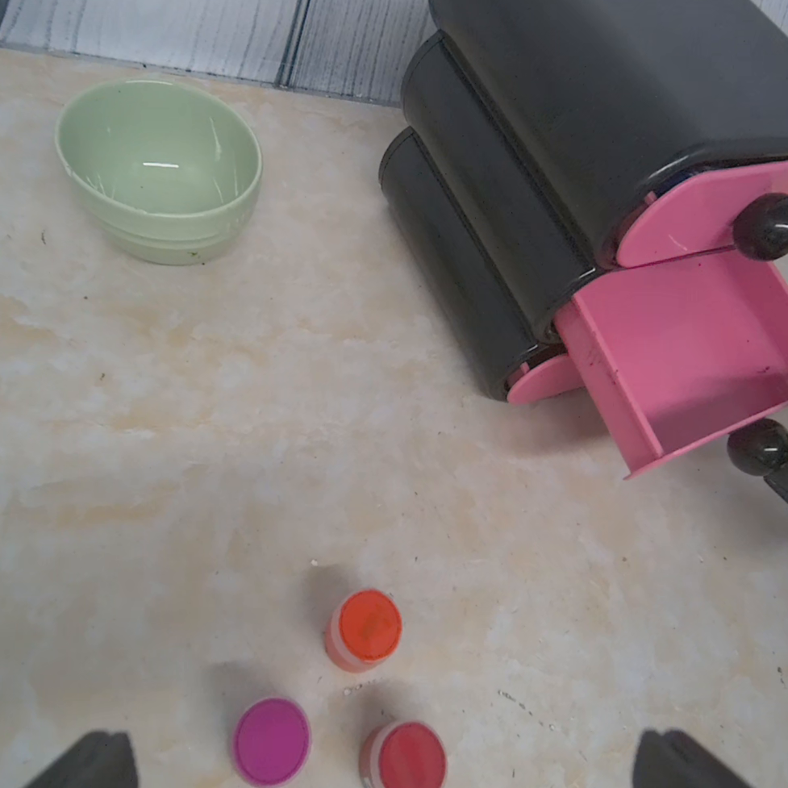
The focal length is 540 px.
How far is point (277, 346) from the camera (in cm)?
34.1
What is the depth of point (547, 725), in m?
0.28
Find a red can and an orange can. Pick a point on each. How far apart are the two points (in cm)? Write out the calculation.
Red can: at (401, 751), depth ≈ 23.1 cm
Orange can: at (363, 630), depth ≈ 25.0 cm
Gap across the image ≈ 4.5 cm
Depth gap = 25.0 - 23.1 = 1.9 cm
Straight-line distance = √(gap across the image² + depth gap²) = √(4.5² + 1.9²) = 4.9 cm
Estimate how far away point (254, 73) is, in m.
0.46
